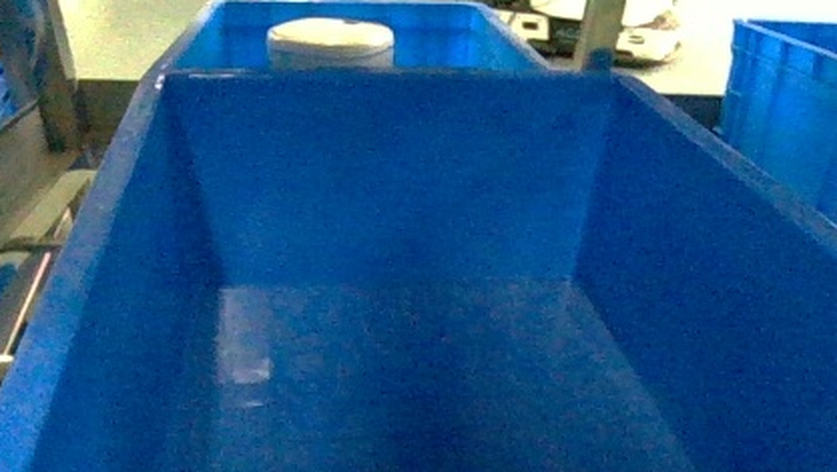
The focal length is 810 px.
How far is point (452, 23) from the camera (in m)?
0.971
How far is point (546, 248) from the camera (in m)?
0.667
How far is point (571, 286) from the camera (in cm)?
67.2
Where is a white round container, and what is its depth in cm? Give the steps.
Location: (330, 43)
Edge pixels: (265, 44), (394, 44)
Size in the image = 394 − 265 = 129 px
Real size ≈ 14.2 cm
Distance = focal length × real size / size in the image = 810 × 14.2 / 129 = 89.2 cm
